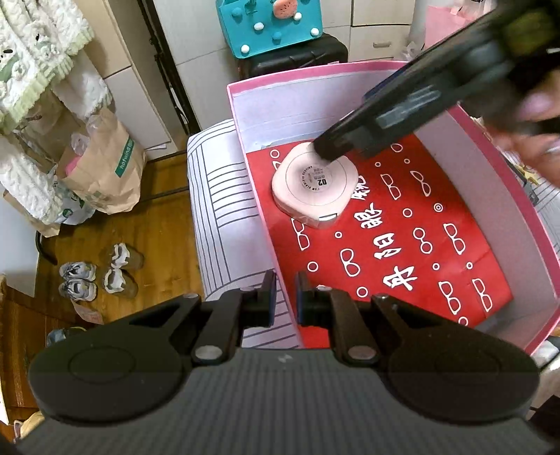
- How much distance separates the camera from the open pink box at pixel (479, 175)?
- 20.9 cm.
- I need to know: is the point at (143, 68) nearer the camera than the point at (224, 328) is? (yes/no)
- No.
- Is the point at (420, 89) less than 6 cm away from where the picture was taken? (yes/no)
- No.
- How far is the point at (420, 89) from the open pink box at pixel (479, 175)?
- 18.4 cm.
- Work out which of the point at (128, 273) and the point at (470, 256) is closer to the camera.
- The point at (470, 256).
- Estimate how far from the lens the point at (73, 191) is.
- 72.3 cm.
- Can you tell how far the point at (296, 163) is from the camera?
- 25.3 cm.
